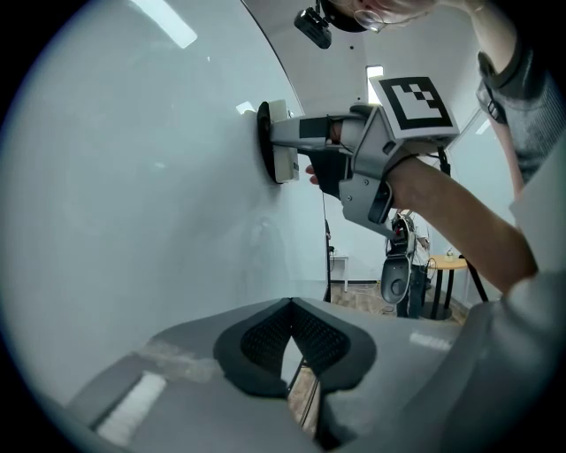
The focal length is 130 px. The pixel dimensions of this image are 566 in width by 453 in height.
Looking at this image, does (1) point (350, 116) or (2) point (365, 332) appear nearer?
(2) point (365, 332)

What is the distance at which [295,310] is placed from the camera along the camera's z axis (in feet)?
0.301

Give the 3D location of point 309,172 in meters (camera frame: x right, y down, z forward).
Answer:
(0.038, -0.081, 0.183)

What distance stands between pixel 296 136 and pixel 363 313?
15.8cm

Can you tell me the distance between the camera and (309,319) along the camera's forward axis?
0.076 meters

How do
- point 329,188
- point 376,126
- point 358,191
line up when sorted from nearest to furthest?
point 376,126 → point 358,191 → point 329,188

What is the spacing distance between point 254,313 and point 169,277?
61 mm

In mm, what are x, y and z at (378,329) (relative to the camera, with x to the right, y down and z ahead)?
(48, 51, 49)

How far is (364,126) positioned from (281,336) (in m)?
0.188

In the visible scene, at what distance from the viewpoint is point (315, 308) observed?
0.267ft

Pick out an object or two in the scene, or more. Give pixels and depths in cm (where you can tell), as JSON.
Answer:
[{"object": "small round table", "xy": [447, 263]}, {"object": "eraser", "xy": [277, 151], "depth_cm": 14.8}]

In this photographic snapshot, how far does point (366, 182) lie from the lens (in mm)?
107

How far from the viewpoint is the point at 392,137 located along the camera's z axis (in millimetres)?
77

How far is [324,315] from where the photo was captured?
0.233ft

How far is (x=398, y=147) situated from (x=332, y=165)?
0.082 meters

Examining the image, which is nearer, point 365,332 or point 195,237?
point 365,332

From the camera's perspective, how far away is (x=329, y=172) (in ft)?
0.516

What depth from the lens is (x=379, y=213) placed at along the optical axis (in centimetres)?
11.8
